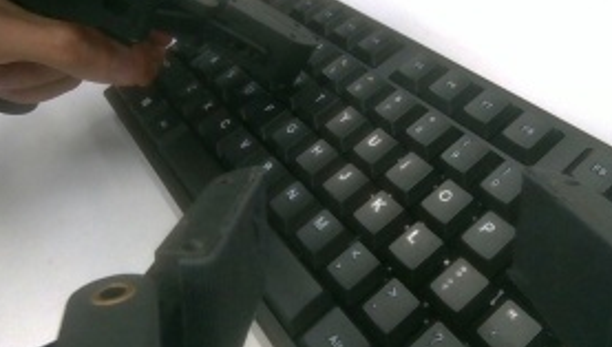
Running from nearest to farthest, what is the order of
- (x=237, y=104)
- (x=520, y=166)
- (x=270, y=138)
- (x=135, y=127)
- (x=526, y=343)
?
(x=526, y=343), (x=520, y=166), (x=270, y=138), (x=237, y=104), (x=135, y=127)

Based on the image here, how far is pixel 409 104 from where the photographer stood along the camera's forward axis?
190mm

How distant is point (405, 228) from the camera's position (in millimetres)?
161

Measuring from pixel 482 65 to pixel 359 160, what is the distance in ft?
0.291

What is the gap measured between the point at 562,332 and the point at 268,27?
0.159 metres

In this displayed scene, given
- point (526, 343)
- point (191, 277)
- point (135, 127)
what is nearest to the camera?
point (191, 277)

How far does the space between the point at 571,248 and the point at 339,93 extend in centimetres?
14.6

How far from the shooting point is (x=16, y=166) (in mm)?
277

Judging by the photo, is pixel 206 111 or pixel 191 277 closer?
pixel 191 277

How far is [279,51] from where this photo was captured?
20.4 centimetres

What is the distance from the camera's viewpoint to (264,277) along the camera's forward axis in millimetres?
97

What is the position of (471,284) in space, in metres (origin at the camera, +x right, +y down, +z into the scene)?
(0.049, 0.033, 0.139)

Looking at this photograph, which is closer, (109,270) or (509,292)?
(509,292)

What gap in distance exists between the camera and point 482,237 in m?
0.147

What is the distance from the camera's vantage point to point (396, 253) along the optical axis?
153 millimetres

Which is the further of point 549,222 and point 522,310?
point 522,310

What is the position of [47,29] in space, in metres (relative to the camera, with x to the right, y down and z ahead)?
(-0.095, -0.053, 0.185)

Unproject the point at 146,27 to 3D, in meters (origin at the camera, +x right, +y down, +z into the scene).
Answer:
(-0.056, -0.052, 0.176)

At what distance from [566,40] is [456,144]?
9.8cm

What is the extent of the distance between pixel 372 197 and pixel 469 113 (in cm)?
5.0

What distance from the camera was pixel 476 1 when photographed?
0.254 meters

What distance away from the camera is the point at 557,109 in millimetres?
194

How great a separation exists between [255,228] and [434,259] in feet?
0.257
